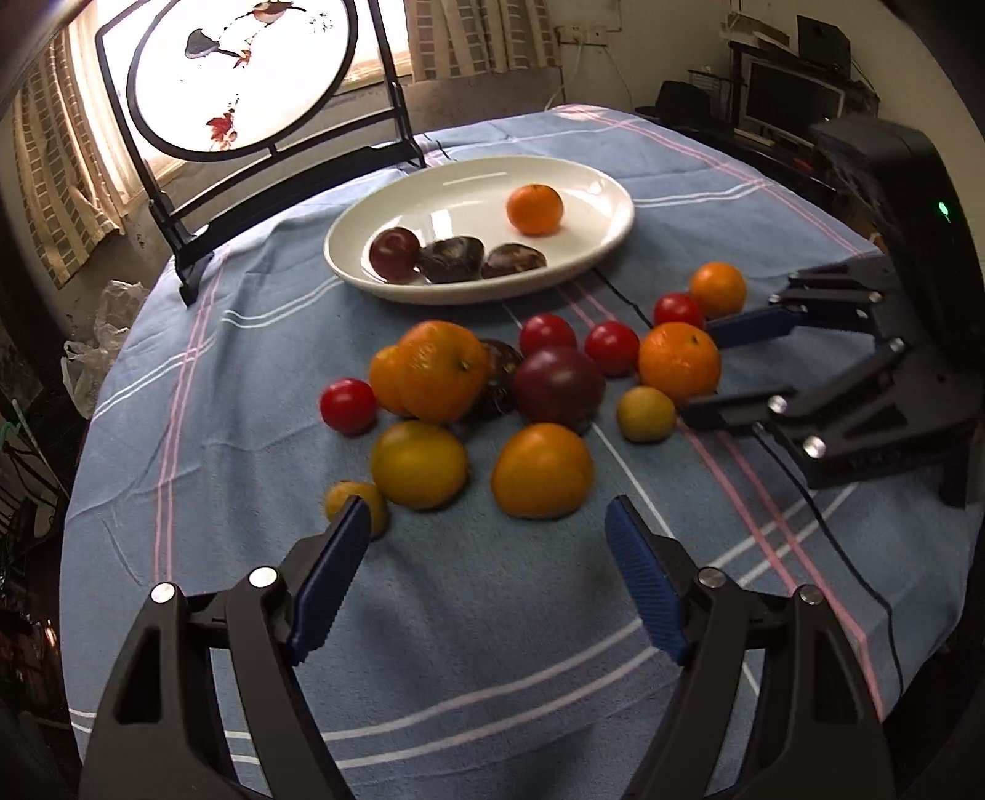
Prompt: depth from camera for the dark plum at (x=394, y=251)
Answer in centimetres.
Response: Around 23.7 cm.

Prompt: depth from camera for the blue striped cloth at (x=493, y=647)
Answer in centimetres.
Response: Around 12.1 cm.

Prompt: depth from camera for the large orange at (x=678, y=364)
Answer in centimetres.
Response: Around 15.6 cm.

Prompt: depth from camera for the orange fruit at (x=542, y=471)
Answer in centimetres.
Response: Around 13.6 cm.

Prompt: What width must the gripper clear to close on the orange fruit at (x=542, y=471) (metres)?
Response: Around 0.039 m.

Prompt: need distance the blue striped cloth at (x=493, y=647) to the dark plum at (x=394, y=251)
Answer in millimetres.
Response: Around 236 mm.

